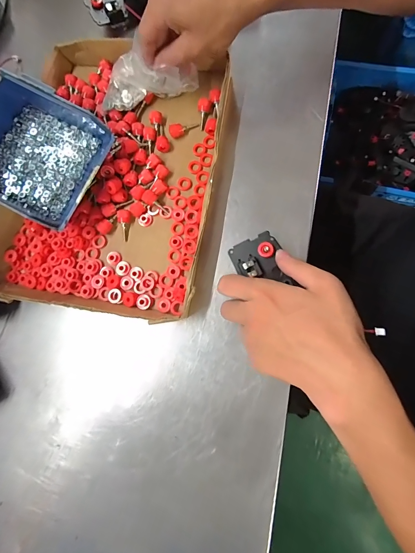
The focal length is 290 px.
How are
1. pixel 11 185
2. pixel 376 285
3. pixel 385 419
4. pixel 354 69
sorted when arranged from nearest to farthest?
1. pixel 385 419
2. pixel 11 185
3. pixel 376 285
4. pixel 354 69

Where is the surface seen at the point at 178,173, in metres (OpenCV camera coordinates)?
(-0.035, -0.126, 0.329)

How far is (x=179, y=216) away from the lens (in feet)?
1.046

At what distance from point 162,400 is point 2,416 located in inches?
6.90

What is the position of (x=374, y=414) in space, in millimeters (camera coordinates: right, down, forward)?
(112, 89, 211)

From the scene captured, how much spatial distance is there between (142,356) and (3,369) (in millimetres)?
165

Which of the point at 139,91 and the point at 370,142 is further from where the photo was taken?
the point at 370,142

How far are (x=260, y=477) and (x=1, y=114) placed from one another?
18.86 inches

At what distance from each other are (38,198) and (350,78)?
0.975 m

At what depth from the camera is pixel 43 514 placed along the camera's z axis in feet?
1.068

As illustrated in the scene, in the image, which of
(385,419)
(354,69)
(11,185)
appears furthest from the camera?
(354,69)

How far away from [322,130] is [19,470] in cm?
49.2

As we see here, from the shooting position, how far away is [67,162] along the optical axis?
32.0cm

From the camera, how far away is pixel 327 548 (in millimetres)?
1172

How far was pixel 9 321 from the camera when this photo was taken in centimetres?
36.2

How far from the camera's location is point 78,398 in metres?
0.332

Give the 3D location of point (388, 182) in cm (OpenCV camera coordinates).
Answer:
(56.0, -29.8, 85.7)

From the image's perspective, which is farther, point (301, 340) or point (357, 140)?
point (357, 140)

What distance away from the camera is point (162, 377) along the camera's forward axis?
32.4 cm

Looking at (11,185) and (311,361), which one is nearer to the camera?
(311,361)

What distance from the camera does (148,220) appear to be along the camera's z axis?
1.075 ft

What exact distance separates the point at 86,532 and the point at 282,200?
390 millimetres

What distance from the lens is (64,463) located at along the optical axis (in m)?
0.327
